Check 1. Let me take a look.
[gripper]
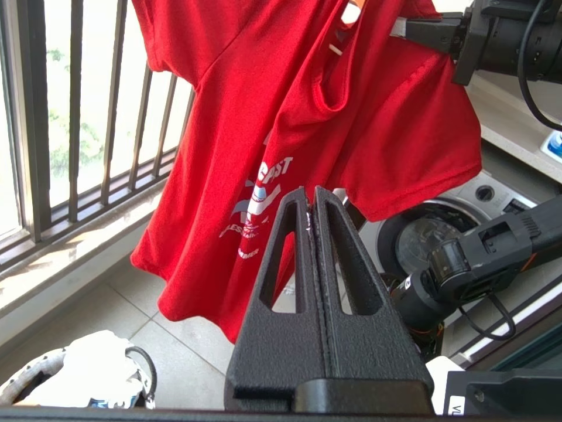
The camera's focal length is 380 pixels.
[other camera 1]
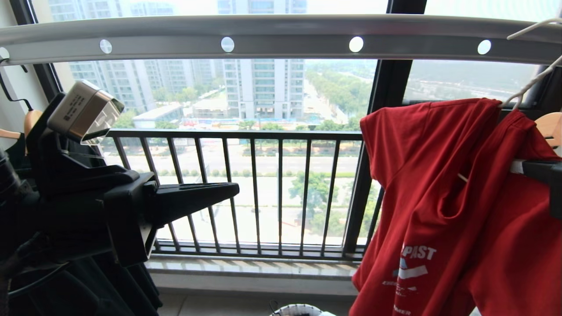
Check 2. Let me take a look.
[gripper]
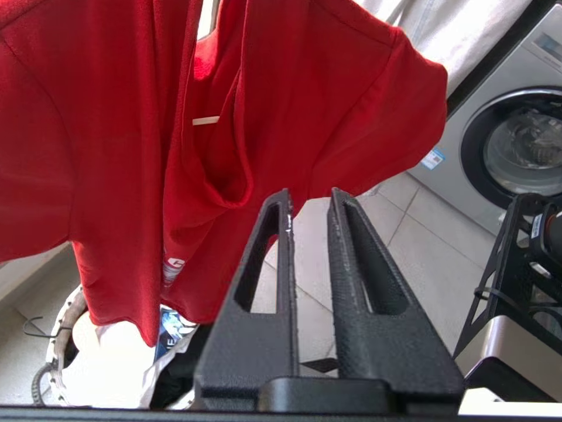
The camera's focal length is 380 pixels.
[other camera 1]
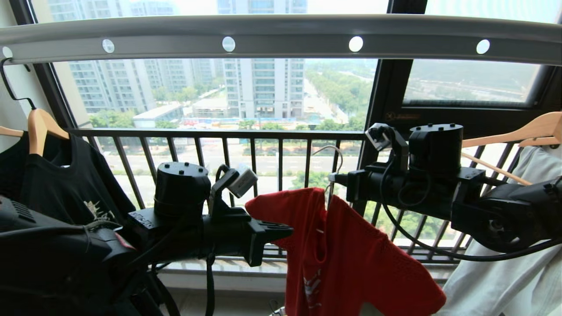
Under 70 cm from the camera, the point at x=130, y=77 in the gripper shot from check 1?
No

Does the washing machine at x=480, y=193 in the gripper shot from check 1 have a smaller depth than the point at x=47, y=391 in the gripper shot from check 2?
No

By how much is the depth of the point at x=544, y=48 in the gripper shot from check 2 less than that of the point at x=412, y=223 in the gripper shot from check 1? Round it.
41 cm

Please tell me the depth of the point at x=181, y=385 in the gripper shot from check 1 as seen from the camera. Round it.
127 cm

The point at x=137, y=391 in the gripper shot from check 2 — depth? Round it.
76 cm

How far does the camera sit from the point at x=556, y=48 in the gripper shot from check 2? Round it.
111 cm

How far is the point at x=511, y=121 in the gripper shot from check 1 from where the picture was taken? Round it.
143 cm

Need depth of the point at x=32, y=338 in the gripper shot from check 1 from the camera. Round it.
123 cm

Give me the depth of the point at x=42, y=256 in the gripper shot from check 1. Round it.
115 cm

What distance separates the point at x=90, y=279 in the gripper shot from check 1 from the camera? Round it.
135 cm

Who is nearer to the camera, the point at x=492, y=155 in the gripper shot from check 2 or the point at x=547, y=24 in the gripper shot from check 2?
The point at x=547, y=24 in the gripper shot from check 2

